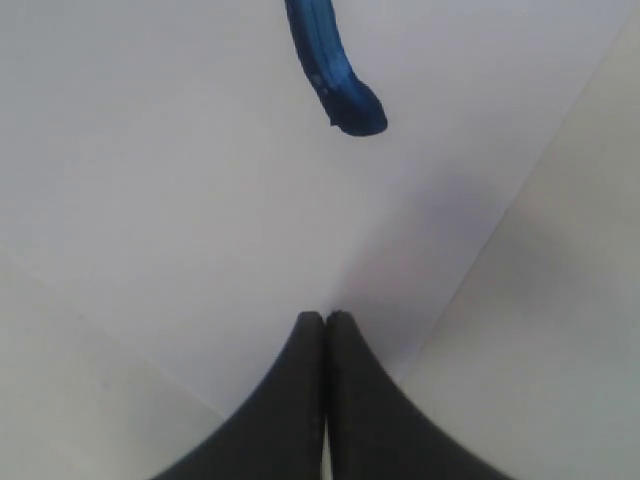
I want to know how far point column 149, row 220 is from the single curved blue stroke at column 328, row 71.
Estimated: 6.9 centimeters.
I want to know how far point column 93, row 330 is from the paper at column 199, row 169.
Estimated: 5.3 centimeters.
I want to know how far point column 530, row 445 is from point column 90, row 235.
Estimated: 12.8 centimeters.
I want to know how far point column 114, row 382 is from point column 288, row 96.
Estimated: 9.3 centimeters.
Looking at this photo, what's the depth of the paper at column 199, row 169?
Somewhere near 14.5 centimeters.
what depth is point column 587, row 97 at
The depth is 14.4 centimeters.
